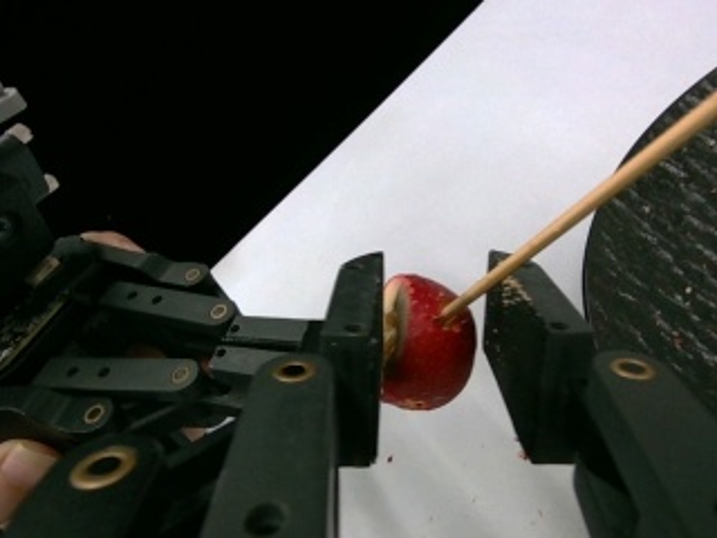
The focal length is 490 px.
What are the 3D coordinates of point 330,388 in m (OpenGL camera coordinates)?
(-0.004, -0.016, -0.066)

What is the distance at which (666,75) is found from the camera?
22.2 cm

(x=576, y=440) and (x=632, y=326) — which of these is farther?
(x=632, y=326)

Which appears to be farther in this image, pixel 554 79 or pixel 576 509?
pixel 554 79

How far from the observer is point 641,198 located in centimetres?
16.1

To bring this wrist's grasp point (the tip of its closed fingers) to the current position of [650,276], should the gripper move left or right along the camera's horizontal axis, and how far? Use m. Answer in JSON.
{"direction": "right", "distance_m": 0.072}

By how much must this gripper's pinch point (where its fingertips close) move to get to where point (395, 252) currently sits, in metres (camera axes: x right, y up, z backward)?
(0.003, 0.016, -0.174)

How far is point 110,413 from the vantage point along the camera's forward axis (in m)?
0.143

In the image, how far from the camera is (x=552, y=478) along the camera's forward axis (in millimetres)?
146

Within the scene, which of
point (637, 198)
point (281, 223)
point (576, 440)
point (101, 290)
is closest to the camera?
point (576, 440)

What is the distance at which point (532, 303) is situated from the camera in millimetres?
79

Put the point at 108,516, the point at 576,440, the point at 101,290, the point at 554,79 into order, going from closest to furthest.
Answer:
1. the point at 108,516
2. the point at 576,440
3. the point at 101,290
4. the point at 554,79

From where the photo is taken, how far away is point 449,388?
97mm

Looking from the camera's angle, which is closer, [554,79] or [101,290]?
[101,290]

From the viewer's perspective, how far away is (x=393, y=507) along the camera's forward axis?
7.05 inches

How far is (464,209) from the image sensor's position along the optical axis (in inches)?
10.41

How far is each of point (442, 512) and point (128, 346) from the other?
0.125 metres

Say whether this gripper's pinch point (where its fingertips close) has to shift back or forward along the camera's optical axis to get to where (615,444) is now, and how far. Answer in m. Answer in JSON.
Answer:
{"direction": "back", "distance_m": 0.054}

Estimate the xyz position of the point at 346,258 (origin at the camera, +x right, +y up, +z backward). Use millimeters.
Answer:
(-7, 7, -316)

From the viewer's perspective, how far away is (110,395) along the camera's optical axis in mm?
148

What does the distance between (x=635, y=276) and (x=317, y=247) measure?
9.39 inches

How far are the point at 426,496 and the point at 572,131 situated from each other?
190 millimetres

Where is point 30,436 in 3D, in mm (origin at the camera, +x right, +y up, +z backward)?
(-95, -48, -149)

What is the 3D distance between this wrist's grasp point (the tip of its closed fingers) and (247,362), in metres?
0.066

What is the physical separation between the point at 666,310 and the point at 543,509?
70 mm

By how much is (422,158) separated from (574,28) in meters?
0.130

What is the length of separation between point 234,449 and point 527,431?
4.8cm
